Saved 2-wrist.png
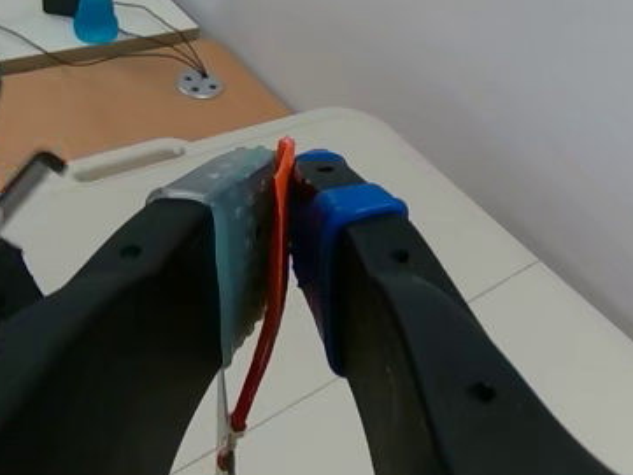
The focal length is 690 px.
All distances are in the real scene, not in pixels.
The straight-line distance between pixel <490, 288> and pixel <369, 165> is 174 mm.
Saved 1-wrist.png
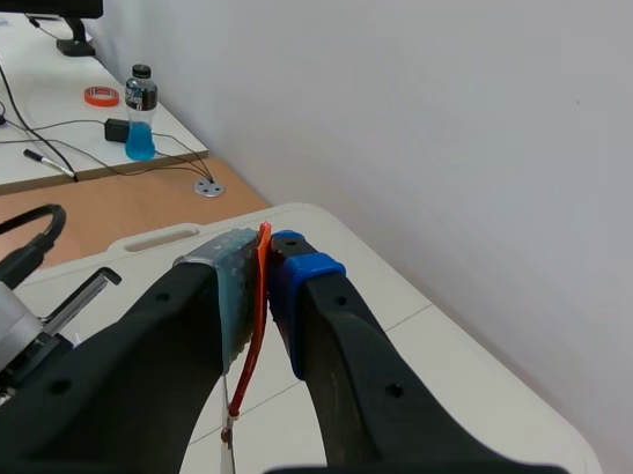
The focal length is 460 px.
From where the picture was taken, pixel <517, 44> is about 582 mm away.
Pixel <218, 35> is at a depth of 1046 mm.
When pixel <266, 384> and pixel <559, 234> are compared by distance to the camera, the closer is pixel <266, 384>.
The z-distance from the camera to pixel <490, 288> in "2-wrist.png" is 608 mm.
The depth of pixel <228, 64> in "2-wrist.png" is 1139 mm.
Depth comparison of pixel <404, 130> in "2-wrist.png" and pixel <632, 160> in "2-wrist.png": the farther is pixel <404, 130> in "2-wrist.png".
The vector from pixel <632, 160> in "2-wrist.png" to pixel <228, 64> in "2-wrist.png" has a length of 698 mm.
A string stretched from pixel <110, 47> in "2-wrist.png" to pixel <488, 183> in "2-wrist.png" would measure 647 mm.
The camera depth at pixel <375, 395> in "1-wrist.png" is 64 mm.
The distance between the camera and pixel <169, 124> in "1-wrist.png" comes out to 1249 mm.
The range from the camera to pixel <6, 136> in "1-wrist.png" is 1019 mm.
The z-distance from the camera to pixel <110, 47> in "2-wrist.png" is 1091 mm.
